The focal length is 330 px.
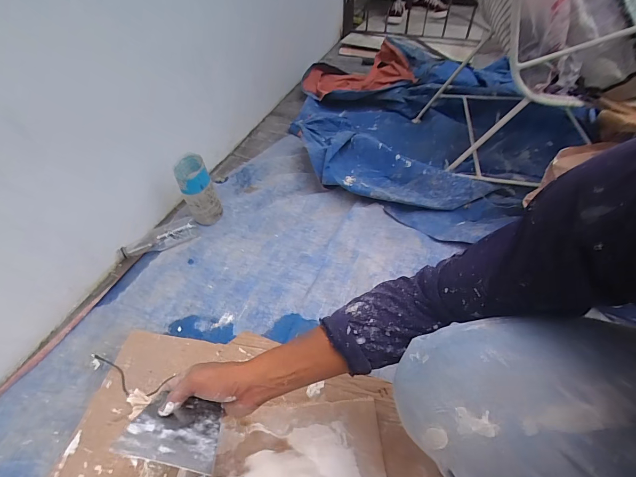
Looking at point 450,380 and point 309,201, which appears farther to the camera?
point 309,201

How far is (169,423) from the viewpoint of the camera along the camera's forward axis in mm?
372

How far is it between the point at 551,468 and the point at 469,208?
71.3 centimetres

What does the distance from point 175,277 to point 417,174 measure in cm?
65.2

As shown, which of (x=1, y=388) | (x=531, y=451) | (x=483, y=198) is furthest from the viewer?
(x=483, y=198)

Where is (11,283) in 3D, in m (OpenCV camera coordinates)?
(-0.548, 0.081, 0.579)

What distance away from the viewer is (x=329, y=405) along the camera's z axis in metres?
0.570

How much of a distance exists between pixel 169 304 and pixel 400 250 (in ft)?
1.822

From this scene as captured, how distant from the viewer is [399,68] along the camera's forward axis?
4.165 feet

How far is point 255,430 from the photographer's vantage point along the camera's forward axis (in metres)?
0.542

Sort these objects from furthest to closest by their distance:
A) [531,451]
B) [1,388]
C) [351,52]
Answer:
[351,52]
[1,388]
[531,451]

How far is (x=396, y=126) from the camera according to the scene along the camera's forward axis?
1184 mm

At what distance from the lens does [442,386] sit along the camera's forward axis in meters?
0.251

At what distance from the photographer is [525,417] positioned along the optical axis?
23.3cm

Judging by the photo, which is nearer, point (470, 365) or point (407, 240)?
point (470, 365)

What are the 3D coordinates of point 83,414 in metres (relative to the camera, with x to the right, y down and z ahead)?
(-0.415, 0.311, 0.573)

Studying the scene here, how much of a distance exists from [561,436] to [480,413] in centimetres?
5.8

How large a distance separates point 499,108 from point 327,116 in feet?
1.958

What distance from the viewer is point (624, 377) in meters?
0.255

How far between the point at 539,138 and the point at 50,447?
142.9 centimetres

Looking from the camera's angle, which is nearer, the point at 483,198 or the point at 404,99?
the point at 483,198

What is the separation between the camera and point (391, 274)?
761mm

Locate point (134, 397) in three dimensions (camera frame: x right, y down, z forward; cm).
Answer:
(-32.7, 28.3, 58.0)
